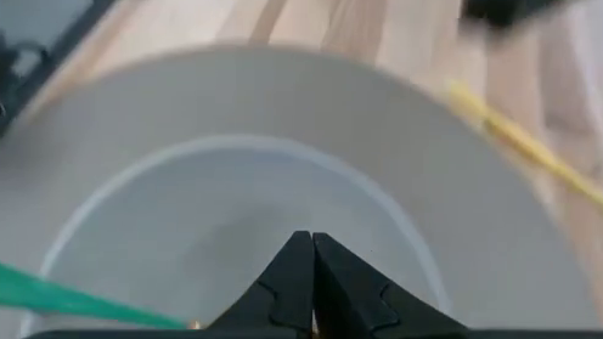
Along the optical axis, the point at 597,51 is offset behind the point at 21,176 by 12.1 cm.
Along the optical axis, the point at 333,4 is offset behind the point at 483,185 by 9.9 cm.
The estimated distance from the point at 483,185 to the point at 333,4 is 20.8 cm.
